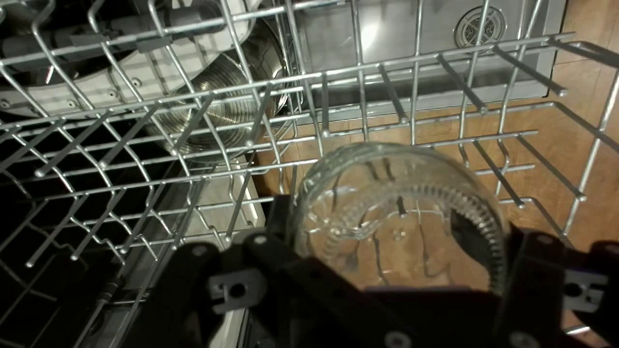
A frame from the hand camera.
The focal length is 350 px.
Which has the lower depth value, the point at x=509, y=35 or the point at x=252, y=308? the point at x=252, y=308
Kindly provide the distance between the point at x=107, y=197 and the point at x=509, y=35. 66.3cm
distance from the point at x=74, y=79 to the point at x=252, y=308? 29.9cm
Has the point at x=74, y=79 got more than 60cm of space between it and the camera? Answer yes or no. no
